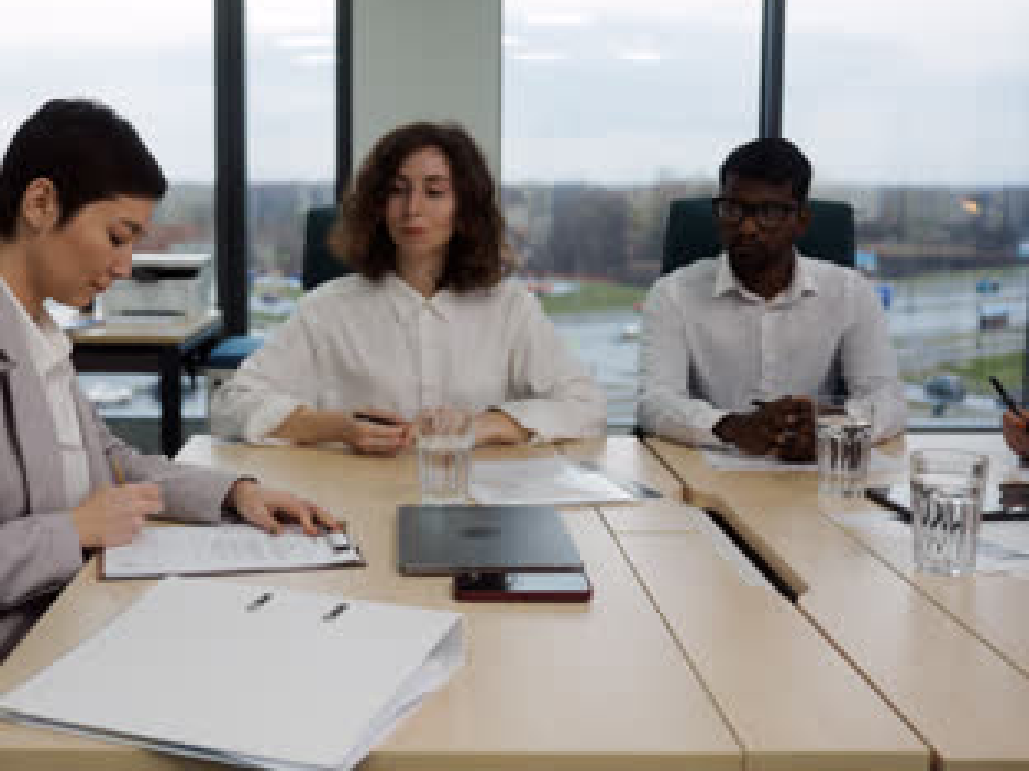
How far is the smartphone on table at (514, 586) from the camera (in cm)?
120.3
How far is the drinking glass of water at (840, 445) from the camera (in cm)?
167.4
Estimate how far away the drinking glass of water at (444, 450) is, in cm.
162.8
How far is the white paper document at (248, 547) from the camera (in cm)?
136.0
